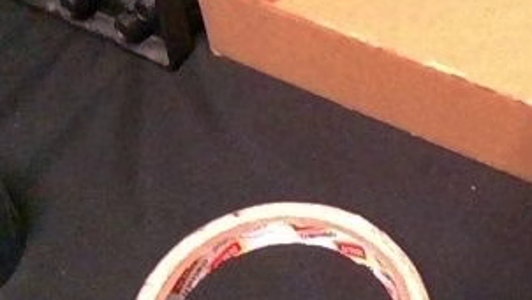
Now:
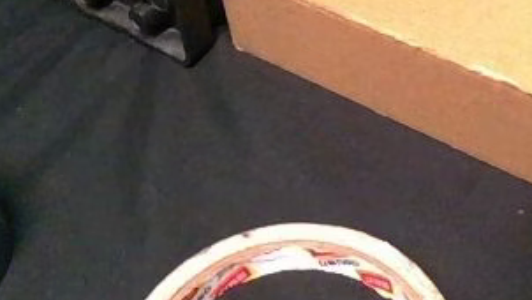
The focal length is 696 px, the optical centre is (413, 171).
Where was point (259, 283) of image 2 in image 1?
[249, 255]
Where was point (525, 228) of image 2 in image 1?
[477, 200]
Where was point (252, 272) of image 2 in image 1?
[243, 247]
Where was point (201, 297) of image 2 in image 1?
[199, 269]
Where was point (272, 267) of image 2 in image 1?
[260, 241]
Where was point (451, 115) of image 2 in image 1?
[410, 106]
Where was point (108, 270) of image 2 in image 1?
[114, 250]
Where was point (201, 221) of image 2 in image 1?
[194, 205]
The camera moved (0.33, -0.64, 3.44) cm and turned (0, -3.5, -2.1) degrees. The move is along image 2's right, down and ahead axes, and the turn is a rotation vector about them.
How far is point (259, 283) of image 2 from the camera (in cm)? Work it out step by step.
Same point in image 1: (249, 255)
Lens distortion: small
Corrected for the turn = (249, 255) rotated by (0, 3.5, 2.1) degrees = (290, 249)
Shift in y = 249 - 283 = -34 px
Pixels from centre = 249 - 171 = 78 px
Depth = (focal length * move down - pixels from centre * move ahead) / shift = (696 * (-0.64) - 78 * 3.44) / (-34) = (-445.44 - 268.32) / (-34) = -713.76 / (-34) = 21.0 cm
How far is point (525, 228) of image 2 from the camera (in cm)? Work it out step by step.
Same point in image 1: (477, 200)
Lens distortion: small
Corrected for the turn = (477, 200) rotated by (0, 3.5, 2.1) degrees = (519, 203)
Shift in y = 203 - 228 = -25 px
Pixels from centre = 203 - 171 = 32 px
Depth = (focal length * move down - pixels from centre * move ahead) / shift = (696 * (-0.64) - 32 * 3.44) / (-25) = (-445.44 - 110.08) / (-25) = -555.52 / (-25) = 22.2 cm
